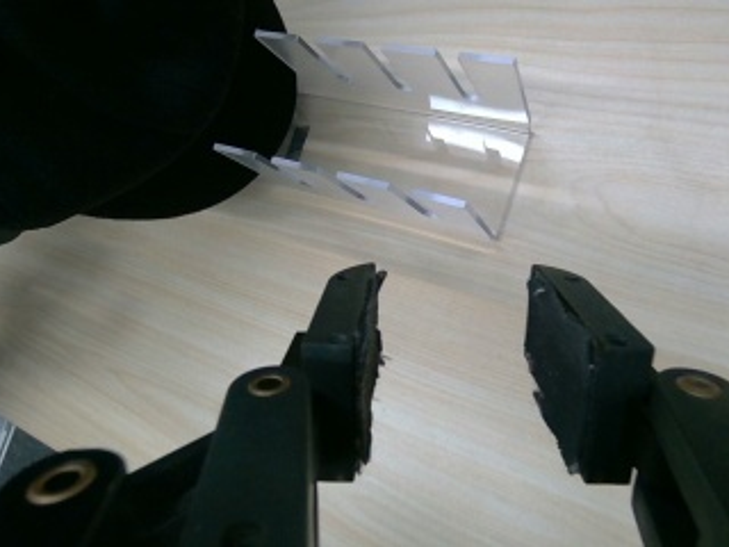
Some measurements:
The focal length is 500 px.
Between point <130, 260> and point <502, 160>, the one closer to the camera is point <502, 160>.
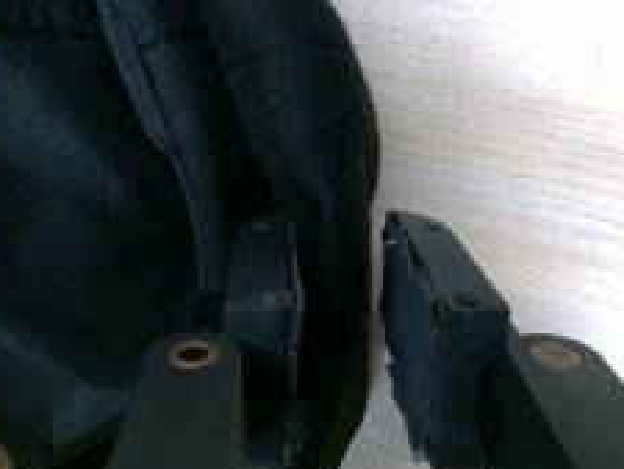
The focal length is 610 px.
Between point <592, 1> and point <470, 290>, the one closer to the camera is point <470, 290>.
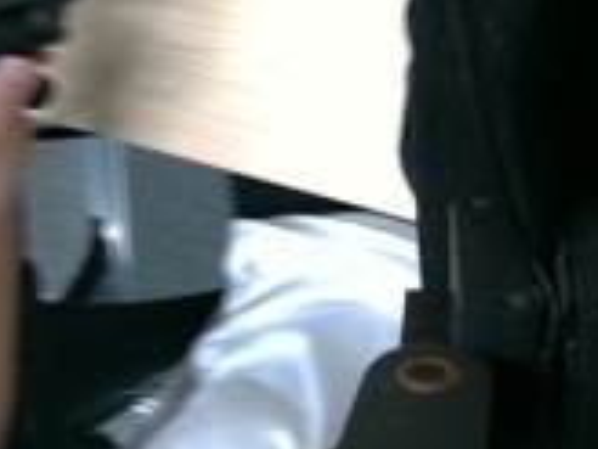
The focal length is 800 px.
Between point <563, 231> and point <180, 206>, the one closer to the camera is point <563, 231>.
